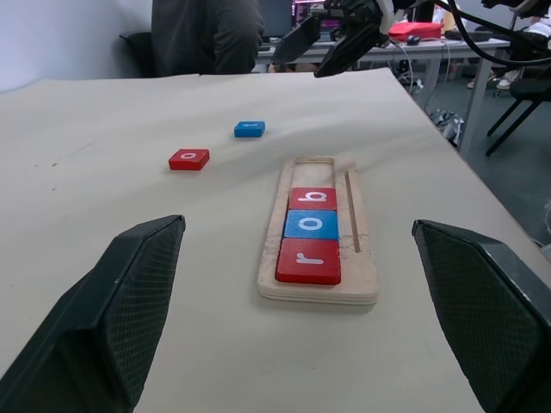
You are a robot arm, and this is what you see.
Measured from the camera, the surface at x=511, y=323 is six centimetres away.
Measured from the camera, the surface at x=374, y=231 is twenty-one centimetres away.
Measured from the camera, the surface at x=343, y=63 is thirty-two centimetres away.
Measured from the camera, the surface at x=265, y=144 is thirty-five centimetres away.
Measured from the camera, the surface at x=89, y=161 is thirty-three centimetres away.
